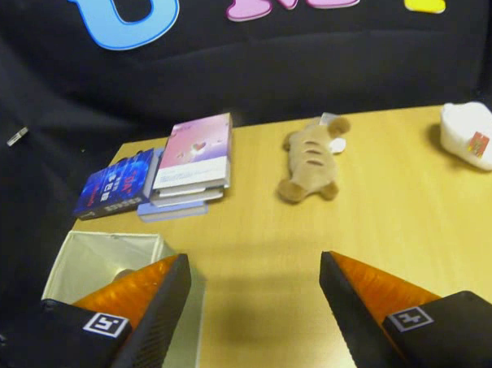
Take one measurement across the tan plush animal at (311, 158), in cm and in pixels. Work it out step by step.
Real size ≈ 10.8 cm
Opposite edges: (287, 154), (336, 163)
Size in pixels = √((336 - 287)² + (163 - 154)²) = 50 px
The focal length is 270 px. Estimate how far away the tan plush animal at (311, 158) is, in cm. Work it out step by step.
Distance = focal length · real size / size in pixels = 270 · 10.8 / 50 = 58.3 cm
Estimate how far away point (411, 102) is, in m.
0.76
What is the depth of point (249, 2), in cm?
57.8
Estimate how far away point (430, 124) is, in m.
0.61
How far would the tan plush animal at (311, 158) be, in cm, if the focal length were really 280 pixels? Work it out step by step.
Distance = focal length · real size / size in pixels = 280 · 10.8 / 50 = 60.5 cm
